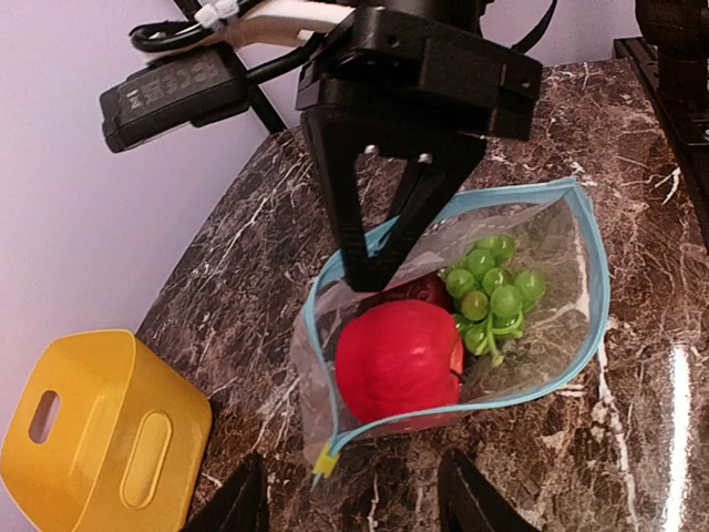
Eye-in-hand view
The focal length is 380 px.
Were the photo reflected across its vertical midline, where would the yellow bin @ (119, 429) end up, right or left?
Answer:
right
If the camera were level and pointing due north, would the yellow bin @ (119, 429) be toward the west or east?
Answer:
west
